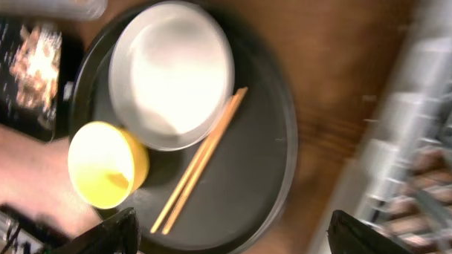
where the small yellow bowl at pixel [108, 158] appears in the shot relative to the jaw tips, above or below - Above.
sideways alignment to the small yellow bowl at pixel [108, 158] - 20.2 cm left.
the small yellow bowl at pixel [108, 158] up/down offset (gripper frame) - 12.8 cm down.
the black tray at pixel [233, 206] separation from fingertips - 23.1 cm.
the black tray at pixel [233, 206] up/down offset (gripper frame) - 14.9 cm down.
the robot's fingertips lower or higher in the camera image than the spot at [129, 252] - Higher.
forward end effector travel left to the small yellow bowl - 26.3 cm.
